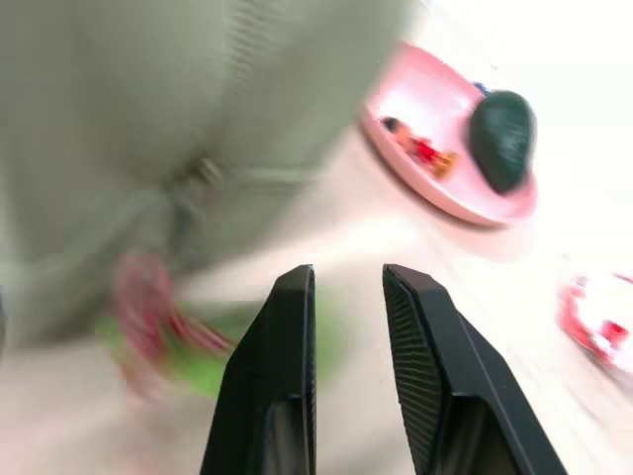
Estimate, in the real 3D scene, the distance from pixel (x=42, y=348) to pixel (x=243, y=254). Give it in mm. 92mm
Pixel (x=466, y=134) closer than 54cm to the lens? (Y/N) Y
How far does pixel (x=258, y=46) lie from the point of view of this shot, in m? 0.09m
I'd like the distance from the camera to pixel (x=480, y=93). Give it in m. 0.40m
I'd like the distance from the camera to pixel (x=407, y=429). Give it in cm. 8cm
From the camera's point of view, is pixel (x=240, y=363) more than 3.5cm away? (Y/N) Y
